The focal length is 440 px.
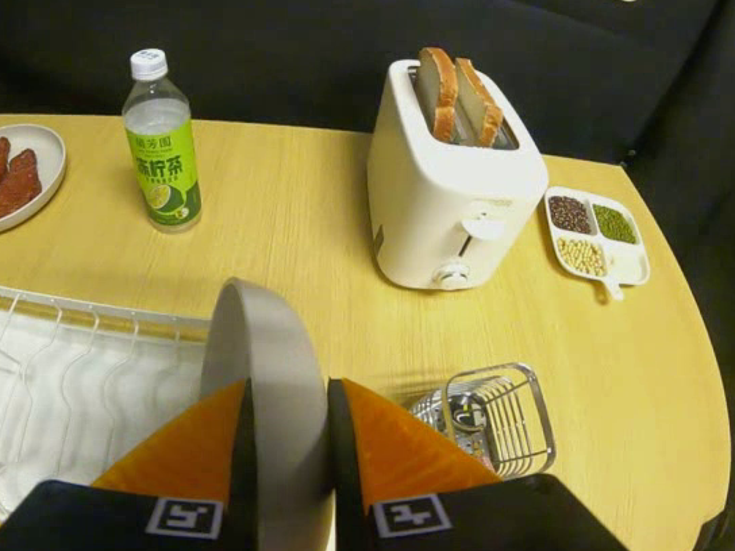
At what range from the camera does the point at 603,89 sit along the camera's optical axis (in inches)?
27.02

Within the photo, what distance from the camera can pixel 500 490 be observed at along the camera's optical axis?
0.259 ft

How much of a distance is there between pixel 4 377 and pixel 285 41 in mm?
573

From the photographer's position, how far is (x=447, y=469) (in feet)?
0.313

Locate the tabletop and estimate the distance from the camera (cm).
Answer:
(288,232), 46.0 cm

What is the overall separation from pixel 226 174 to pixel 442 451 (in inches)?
18.75

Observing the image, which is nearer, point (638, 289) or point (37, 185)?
point (37, 185)

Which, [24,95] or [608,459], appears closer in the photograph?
[608,459]

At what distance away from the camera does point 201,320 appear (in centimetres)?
32.0

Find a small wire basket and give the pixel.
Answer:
(496, 416)

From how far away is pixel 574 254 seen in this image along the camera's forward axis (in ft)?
1.635

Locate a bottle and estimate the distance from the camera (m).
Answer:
(161, 143), 0.327 m

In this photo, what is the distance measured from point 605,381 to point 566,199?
0.935ft

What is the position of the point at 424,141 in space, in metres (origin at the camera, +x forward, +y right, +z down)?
(0.339, 0.049, -0.122)

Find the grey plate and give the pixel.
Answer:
[268, 381]

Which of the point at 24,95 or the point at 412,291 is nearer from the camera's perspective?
the point at 412,291

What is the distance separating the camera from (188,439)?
10.2 cm

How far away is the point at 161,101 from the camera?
310mm

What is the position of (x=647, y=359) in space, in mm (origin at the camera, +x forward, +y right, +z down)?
(440, 334, 128)

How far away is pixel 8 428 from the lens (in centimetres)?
26.0

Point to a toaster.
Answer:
(453, 192)

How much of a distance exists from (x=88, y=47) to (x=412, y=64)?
17.88 inches
